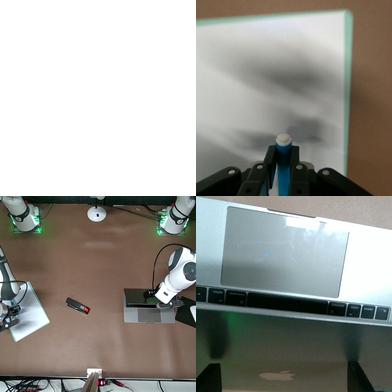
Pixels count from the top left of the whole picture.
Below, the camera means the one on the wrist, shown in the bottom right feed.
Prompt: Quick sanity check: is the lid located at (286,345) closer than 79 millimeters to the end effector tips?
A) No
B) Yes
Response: B

